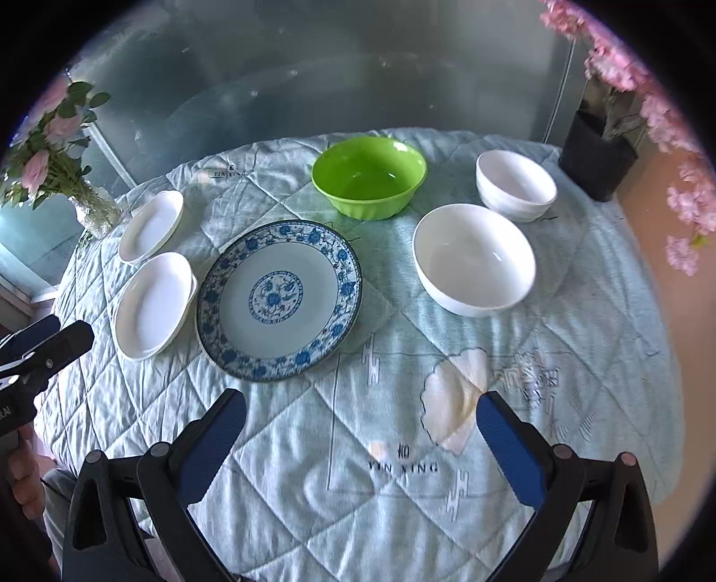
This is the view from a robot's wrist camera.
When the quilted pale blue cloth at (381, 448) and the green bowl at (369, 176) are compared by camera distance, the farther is the green bowl.
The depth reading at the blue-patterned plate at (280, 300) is 26.9 centimeters.
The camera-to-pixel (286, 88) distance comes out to 40.3 centimeters.
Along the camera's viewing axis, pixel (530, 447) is 6.4 centimeters out.
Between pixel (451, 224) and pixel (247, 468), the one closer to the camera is pixel (247, 468).
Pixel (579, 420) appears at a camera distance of 18.4 centimeters.
